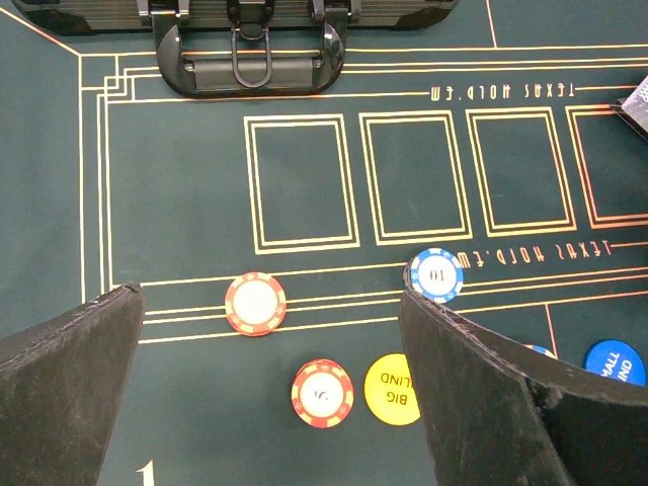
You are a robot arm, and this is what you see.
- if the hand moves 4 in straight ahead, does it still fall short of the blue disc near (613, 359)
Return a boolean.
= false
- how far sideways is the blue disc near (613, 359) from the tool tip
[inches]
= 10.1 right
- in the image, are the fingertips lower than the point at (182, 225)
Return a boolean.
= true
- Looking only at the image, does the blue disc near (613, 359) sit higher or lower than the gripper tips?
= lower
